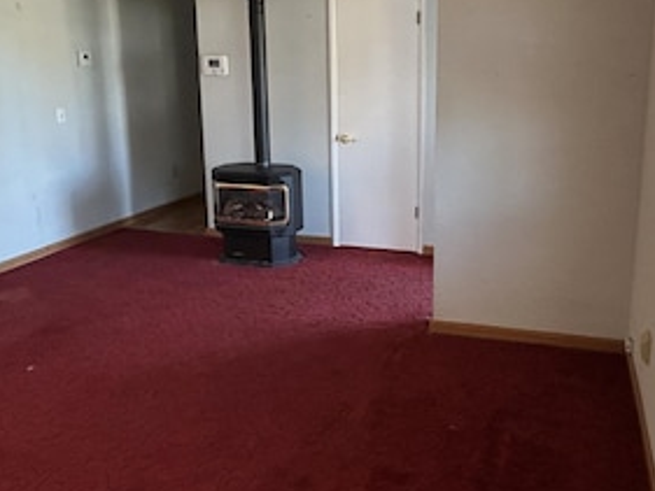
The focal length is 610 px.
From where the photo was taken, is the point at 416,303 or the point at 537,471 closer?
the point at 537,471

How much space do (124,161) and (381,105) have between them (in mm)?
2487

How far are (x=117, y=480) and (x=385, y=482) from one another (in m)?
0.95

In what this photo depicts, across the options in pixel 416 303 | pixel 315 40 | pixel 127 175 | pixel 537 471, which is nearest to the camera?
pixel 537 471

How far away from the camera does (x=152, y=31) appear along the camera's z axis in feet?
19.1

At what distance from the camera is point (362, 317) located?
3725 millimetres

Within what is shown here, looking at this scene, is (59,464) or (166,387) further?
(166,387)

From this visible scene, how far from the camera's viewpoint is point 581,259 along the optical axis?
3.05 meters

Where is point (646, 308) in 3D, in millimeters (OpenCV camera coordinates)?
(1380, 271, 2463)

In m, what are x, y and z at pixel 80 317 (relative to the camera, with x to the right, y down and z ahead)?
(-1.37, 0.38, 3.97)

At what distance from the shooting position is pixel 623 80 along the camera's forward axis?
8.87 feet

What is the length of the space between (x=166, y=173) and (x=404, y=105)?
2.80 m

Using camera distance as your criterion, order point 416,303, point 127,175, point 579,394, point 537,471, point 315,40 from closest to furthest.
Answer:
point 537,471
point 579,394
point 416,303
point 315,40
point 127,175

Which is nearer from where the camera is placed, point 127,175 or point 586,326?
point 586,326

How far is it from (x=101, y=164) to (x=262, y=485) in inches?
154

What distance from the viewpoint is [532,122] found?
9.63ft

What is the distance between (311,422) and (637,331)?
152 cm

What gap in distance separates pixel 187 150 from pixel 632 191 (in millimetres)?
4823

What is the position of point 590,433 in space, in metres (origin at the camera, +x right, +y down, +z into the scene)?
(1.09, 0.76, 2.44)

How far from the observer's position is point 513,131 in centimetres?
298

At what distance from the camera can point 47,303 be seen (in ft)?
13.8

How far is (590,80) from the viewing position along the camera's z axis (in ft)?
9.07

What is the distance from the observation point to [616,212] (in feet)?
9.52
